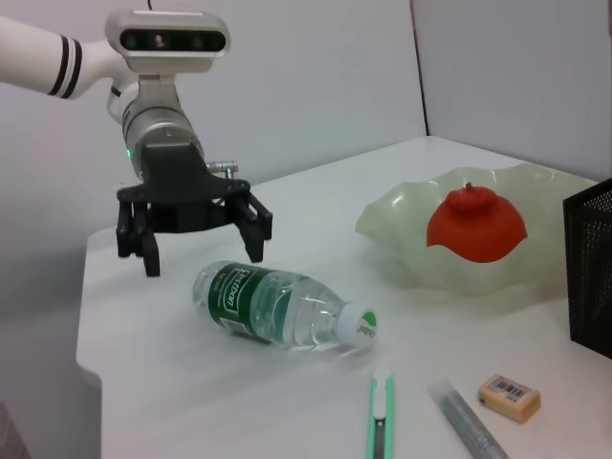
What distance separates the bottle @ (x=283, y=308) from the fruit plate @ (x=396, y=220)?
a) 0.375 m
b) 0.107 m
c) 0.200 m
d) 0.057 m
c)
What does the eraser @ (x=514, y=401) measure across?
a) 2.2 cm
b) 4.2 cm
a)
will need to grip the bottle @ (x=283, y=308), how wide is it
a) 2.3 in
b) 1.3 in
a)
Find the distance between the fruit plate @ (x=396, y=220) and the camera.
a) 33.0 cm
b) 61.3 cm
b)
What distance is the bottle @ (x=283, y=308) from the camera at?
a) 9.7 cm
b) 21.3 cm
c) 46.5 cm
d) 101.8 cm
c)
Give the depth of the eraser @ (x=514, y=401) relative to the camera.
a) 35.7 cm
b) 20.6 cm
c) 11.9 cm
a)
